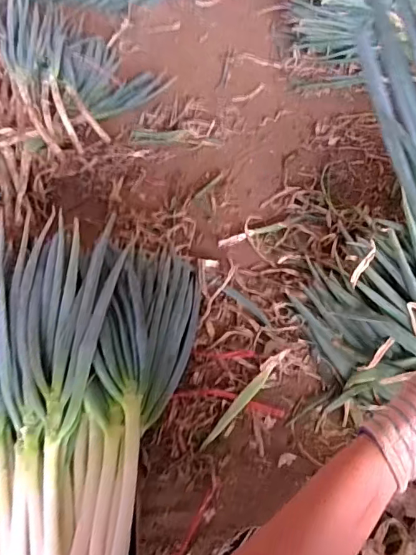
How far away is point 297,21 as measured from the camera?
2082 millimetres

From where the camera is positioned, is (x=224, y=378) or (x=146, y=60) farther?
(x=146, y=60)

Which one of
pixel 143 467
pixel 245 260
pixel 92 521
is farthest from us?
pixel 245 260

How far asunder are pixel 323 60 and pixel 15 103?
114.1 cm

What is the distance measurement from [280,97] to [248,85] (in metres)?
0.16

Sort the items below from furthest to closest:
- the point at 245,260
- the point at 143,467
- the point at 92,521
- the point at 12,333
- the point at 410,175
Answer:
1. the point at 245,260
2. the point at 12,333
3. the point at 143,467
4. the point at 92,521
5. the point at 410,175

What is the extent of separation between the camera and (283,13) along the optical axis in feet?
7.20

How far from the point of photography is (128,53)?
7.218 feet

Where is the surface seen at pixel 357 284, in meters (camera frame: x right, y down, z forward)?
(0.322, 0.016, 0.975)

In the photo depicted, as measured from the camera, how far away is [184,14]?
2.48 m

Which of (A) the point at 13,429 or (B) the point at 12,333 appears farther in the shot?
(B) the point at 12,333

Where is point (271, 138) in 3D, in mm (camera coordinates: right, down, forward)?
(228, -469, 1637)

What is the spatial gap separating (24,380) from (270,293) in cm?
57.0

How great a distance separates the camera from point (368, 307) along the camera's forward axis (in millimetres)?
963

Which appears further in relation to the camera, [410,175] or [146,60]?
[146,60]

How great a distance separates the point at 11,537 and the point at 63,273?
1.535ft

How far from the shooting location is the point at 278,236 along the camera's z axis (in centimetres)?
129.2

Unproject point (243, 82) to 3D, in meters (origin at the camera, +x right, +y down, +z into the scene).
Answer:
(0.157, -0.762, 1.932)

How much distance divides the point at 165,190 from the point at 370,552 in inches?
44.75

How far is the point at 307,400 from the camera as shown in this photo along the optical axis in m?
0.97

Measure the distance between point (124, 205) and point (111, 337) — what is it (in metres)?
0.70

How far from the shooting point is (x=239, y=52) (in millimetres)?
2127

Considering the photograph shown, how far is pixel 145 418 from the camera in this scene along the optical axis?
0.91 meters
